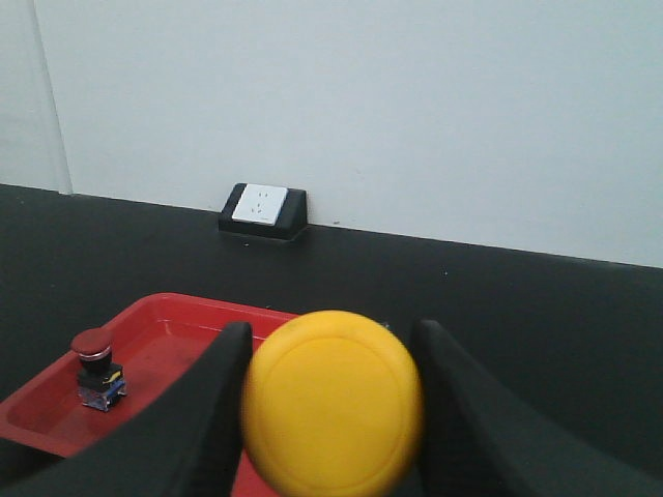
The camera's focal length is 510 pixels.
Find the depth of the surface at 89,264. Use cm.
83.9 cm
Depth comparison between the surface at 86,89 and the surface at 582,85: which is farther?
the surface at 86,89
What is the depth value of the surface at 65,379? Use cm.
54.6 cm
